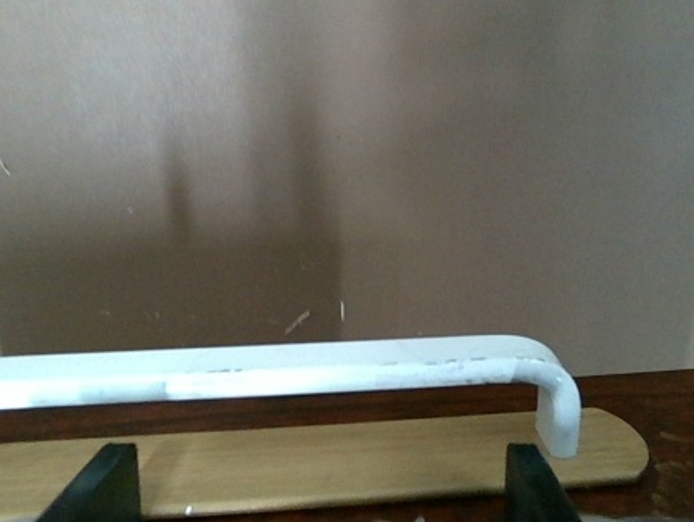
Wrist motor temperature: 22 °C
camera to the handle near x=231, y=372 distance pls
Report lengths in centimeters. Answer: approximately 14.9 centimetres
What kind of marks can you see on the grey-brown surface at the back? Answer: A few short, pale scratch-like marks
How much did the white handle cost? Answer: I can't tell its price from the photo.
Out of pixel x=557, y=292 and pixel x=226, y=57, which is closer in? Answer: pixel x=226, y=57
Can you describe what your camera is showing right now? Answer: A white bar-shaped handle with a rounded bend stands in front of a gold-coloured plate with a rounded end, set on a dark reddish-brown surface. Behind it is a smooth, slightly shiny grey-brown surface with a few marks. Two dark gripper fingers show at the bottom edge.
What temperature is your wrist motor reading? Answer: 22 °C
